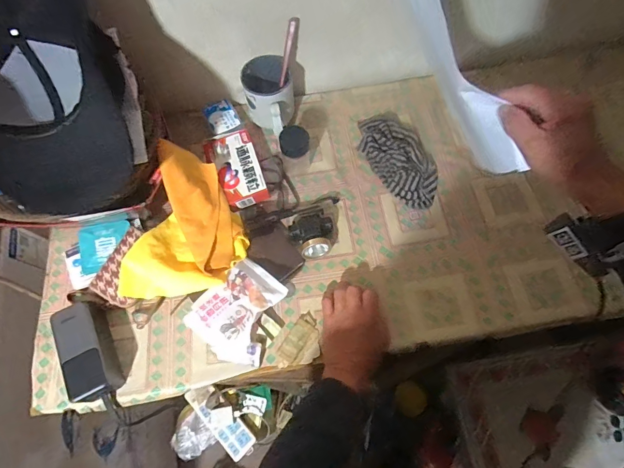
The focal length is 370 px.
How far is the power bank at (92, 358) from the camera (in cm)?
52.4
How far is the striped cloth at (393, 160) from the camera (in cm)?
64.7
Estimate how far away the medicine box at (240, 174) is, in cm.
63.4
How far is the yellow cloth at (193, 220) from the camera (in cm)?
53.7
